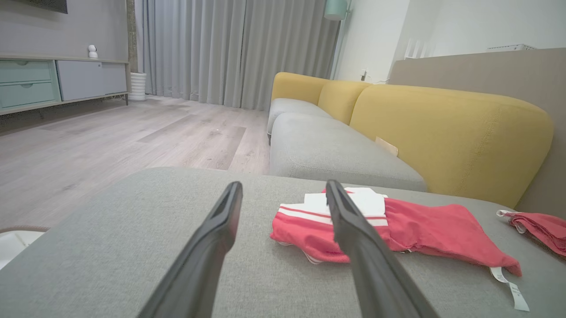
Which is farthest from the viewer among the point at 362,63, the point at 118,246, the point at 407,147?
the point at 362,63

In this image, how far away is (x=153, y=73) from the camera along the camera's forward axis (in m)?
3.53

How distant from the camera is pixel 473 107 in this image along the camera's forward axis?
731 millimetres

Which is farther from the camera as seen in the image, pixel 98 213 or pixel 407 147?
pixel 407 147

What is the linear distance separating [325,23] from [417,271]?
4.03m

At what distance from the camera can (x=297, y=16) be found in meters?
3.37

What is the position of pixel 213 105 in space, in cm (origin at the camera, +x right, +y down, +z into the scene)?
(-115.3, -103.9, 356.8)

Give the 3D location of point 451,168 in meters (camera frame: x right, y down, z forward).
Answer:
(0.611, 0.003, 0.766)

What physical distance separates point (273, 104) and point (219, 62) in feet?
6.05

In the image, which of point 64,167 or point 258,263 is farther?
point 64,167

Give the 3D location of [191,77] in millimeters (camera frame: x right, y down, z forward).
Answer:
(-1535, -1531, 3597)

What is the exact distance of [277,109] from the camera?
6.366 feet

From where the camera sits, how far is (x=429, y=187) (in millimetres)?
850

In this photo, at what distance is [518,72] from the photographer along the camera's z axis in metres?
0.84

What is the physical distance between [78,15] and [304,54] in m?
2.94

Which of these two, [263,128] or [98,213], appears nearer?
[98,213]

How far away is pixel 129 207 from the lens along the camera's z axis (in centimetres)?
34.5

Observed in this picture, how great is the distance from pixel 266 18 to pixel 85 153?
320.5 centimetres

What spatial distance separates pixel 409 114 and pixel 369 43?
5.614ft

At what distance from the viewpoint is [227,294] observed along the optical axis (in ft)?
0.76

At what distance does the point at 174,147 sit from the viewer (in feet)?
5.30

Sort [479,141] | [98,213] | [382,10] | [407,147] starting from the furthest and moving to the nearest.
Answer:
[382,10]
[407,147]
[479,141]
[98,213]

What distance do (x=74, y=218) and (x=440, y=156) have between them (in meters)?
1.06
